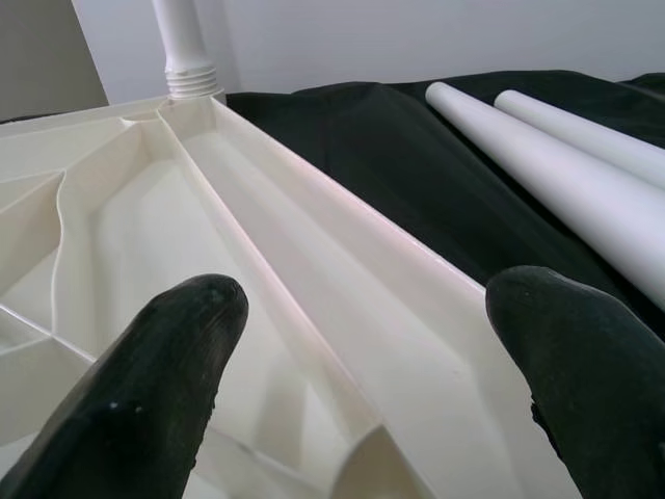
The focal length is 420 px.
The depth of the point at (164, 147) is 324 mm.
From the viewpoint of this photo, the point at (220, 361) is 86 mm away.
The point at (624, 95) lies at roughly 426 mm from the camera.
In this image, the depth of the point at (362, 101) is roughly 439 mm.
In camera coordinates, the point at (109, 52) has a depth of 451 mm.
